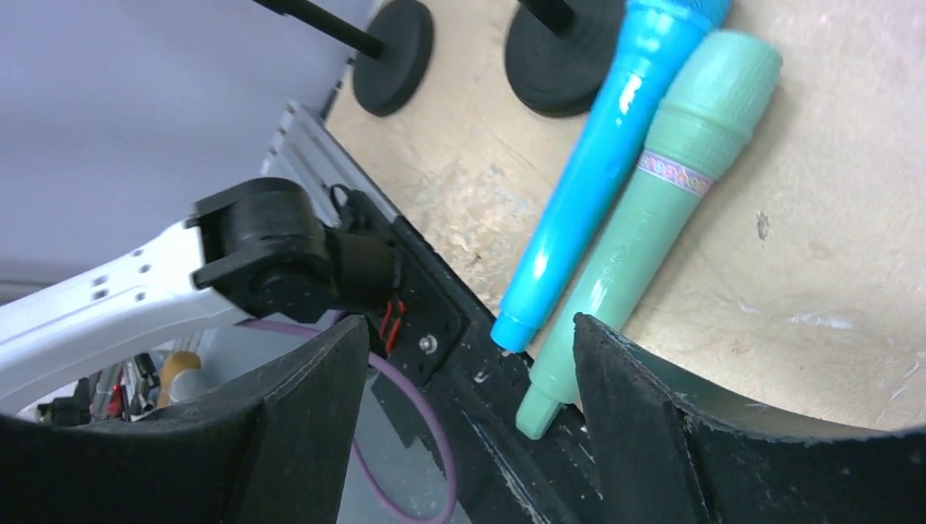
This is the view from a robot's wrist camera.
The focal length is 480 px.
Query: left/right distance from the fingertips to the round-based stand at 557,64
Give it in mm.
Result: right: 58
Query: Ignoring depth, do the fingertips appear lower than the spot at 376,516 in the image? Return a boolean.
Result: false
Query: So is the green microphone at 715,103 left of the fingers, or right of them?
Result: right
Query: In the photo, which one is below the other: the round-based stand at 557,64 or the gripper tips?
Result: the gripper tips
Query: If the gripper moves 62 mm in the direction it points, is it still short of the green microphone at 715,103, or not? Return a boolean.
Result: true
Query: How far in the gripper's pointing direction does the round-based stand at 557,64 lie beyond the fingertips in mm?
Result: 222
